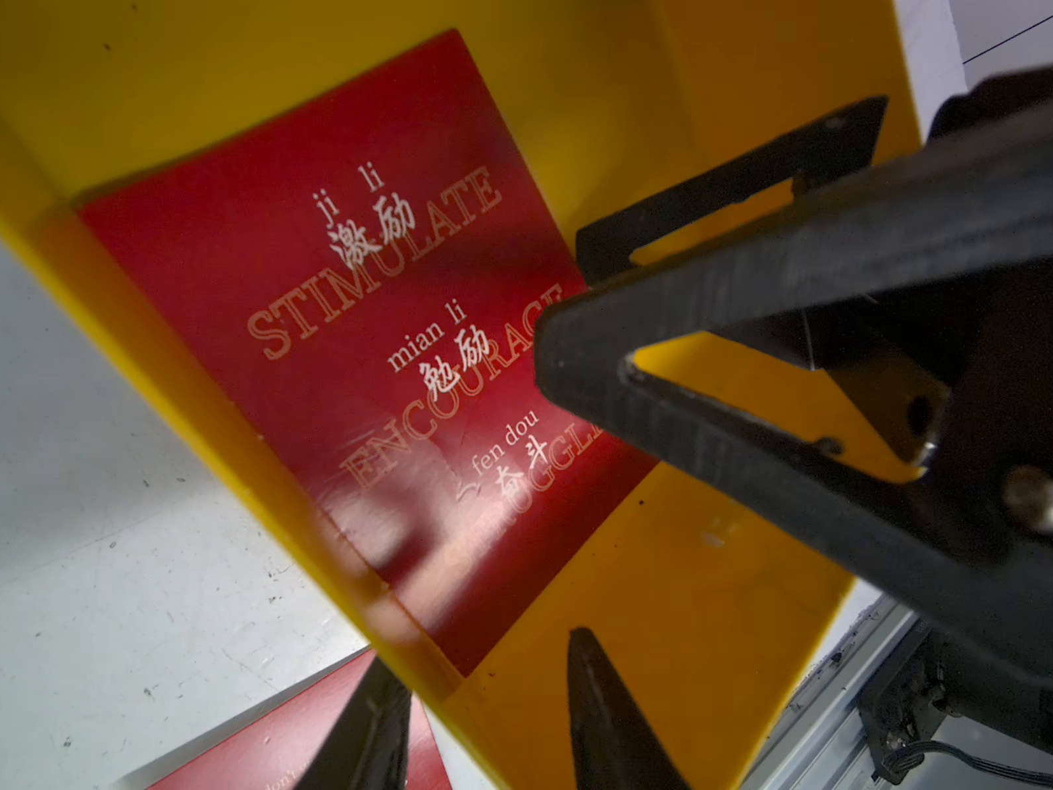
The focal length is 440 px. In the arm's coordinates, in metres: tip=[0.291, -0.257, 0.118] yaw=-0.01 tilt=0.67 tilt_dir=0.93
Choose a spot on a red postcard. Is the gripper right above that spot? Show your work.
Red postcard: pixel (375, 357)
Spot straight below the gripper: (435, 598)
Offset right in the image ~ -0.019 m
Offset up in the image ~ 0.061 m
Image right, in the arm's axes = (cos(yaw), sin(yaw)) = (cos(-0.01), sin(-0.01)) = (1.000, -0.010)
Image up, in the arm's axes = (-sin(yaw), cos(yaw)) = (0.010, 1.000)
Move = offset right * image right + offset up * image up = -0.019 * (1.000, -0.010) + 0.061 * (0.010, 1.000) = (-0.018, 0.061) m
Goal = tip + move = (0.291, -0.257) + (-0.018, 0.061) = (0.273, -0.196) m
Length of the move = sqrt((-0.018)**2 + 0.061**2) = 0.064 m
Lined up (within 0.02 m)? 0.064 >= 0.02, so no
